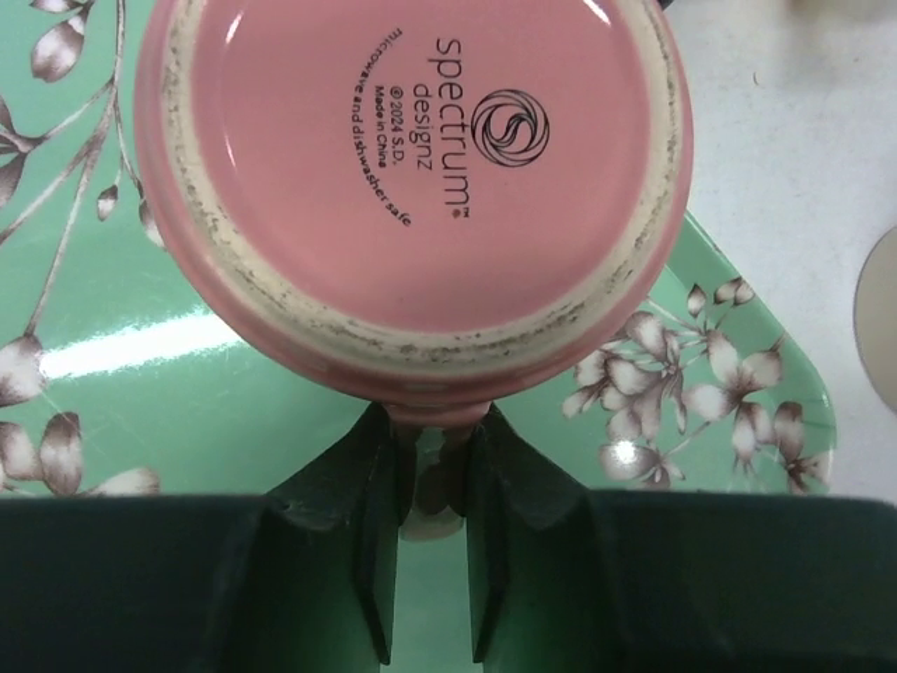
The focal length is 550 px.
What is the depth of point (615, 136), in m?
0.088
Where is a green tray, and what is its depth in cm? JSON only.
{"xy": [132, 393], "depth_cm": 17.6}
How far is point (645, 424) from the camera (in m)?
0.209
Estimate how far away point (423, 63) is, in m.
0.085
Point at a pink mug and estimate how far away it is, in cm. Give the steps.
Location: (422, 196)
Edges: (182, 269), (660, 269)
Apparent size = 660 - 182 = 478 px
Actual size ≈ 7.3 cm
Distance = focal length × actual size / apparent size = 550 × 7.3 / 478 = 8.4 cm
